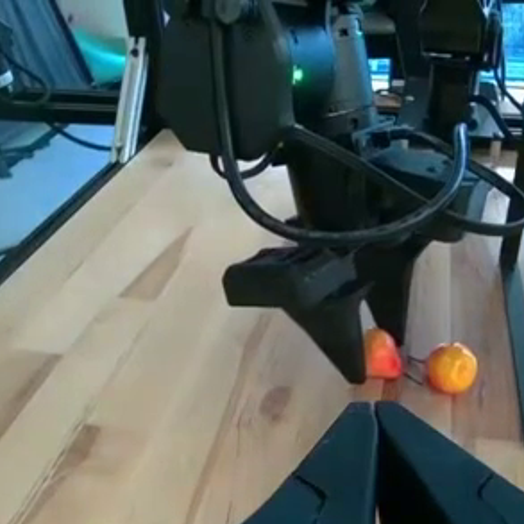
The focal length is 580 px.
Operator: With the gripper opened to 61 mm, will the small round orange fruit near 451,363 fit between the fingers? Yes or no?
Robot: Yes
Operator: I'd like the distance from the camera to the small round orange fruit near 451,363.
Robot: 360 mm
